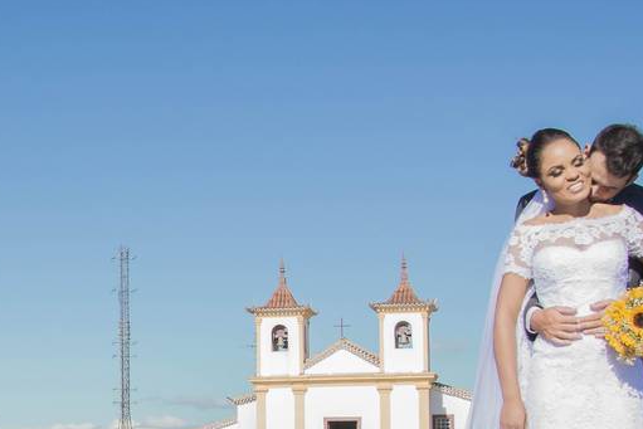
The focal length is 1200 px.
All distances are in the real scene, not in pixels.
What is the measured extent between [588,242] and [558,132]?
1.75 feet

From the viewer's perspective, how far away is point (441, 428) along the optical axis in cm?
4139

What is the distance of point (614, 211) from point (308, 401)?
3587cm

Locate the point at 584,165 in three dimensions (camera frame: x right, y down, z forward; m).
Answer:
(1.22, -0.22, 5.74)

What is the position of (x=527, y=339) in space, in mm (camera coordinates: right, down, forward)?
(999, 607, 5922)

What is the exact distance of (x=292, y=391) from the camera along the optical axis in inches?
1620

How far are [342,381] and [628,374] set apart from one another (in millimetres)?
35618

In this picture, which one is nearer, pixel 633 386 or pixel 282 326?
pixel 633 386

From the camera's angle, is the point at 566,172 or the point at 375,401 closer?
the point at 566,172

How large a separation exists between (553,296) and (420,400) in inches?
1379

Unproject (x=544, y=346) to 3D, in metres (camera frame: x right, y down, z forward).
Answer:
(1.04, 0.62, 5.71)

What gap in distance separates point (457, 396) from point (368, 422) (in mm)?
3301

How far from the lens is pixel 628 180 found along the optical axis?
5802mm

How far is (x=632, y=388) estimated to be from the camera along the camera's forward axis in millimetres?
5624

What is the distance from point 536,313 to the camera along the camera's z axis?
5757 millimetres

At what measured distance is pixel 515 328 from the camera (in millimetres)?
5840

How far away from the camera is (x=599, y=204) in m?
5.87

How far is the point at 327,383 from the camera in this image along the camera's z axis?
40972 millimetres

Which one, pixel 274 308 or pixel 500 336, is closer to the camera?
pixel 500 336

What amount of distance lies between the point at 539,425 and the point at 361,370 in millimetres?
35850

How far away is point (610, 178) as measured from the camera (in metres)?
5.78
